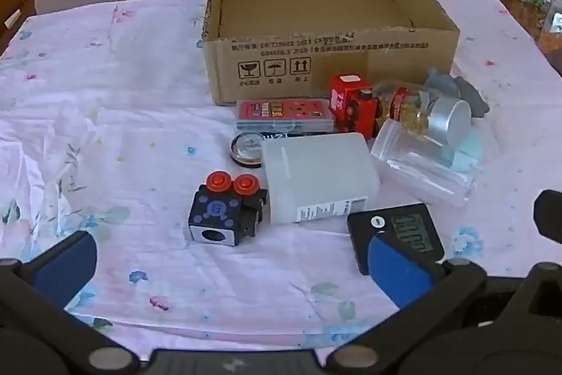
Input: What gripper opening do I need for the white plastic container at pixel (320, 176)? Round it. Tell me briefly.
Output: The estimated width of the white plastic container at pixel (320, 176) is 8 cm.
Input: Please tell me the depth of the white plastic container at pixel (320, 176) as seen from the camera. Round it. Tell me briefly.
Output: The range from the camera to the white plastic container at pixel (320, 176) is 30 cm.
